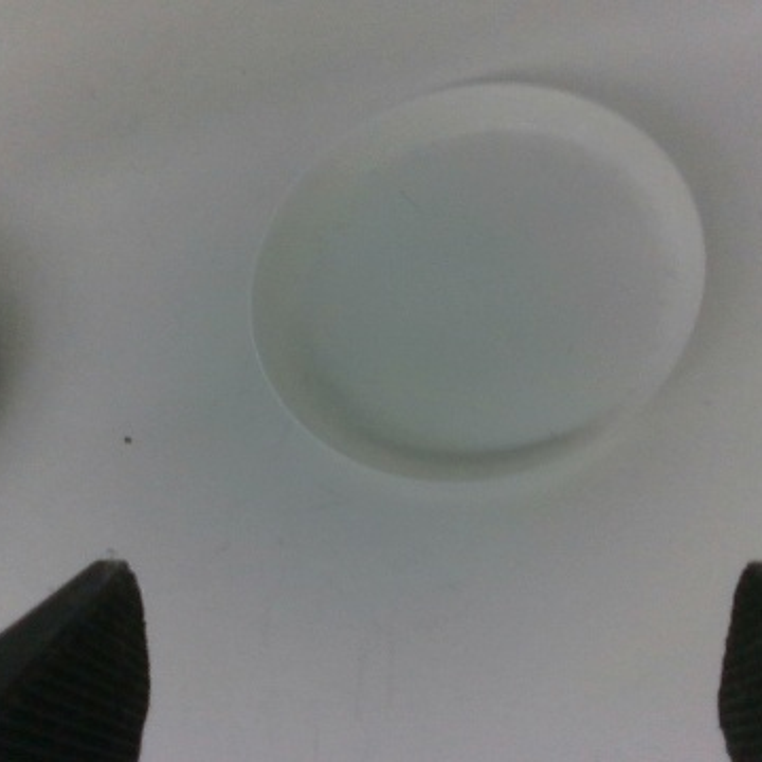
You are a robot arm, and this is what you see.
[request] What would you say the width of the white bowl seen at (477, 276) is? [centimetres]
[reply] About 18.3 cm.
